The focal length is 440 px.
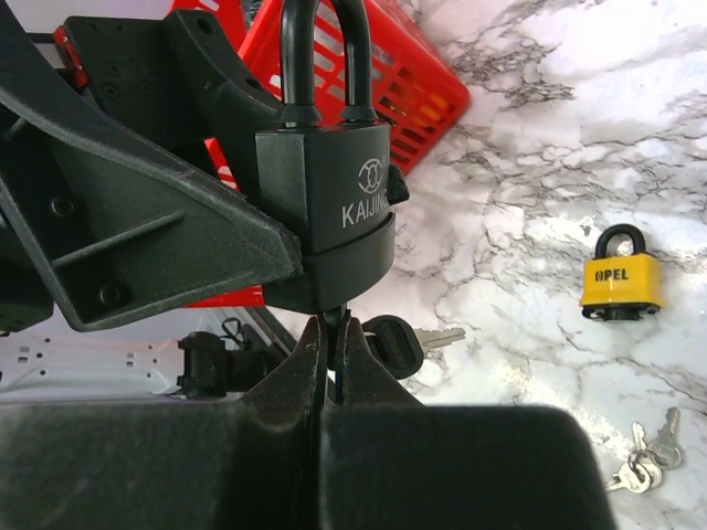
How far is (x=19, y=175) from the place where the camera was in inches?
4.86

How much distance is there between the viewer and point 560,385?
1.111 ft

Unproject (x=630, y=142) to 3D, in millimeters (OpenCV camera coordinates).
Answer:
(209, -95, 328)

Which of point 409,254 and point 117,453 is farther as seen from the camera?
point 409,254

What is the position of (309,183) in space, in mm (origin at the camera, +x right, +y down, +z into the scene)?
(-11, -20, 106)

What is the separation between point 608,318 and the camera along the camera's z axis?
0.974 feet

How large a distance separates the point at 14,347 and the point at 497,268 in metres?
0.493

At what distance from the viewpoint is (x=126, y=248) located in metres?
0.130

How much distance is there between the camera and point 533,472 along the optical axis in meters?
0.030

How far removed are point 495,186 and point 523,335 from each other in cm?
14.3

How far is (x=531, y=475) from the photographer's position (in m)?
0.030

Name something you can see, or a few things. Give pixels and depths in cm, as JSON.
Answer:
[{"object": "red basket", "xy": [414, 83], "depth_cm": 39.5}, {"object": "yellow padlock", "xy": [621, 276], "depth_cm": 29.3}]

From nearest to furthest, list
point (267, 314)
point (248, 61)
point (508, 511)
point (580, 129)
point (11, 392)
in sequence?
point (508, 511), point (248, 61), point (580, 129), point (11, 392), point (267, 314)

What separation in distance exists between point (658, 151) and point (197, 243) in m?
0.337

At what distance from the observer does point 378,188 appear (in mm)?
130

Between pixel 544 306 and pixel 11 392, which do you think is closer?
pixel 544 306

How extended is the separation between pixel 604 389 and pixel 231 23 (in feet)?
1.919

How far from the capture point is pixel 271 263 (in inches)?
4.25
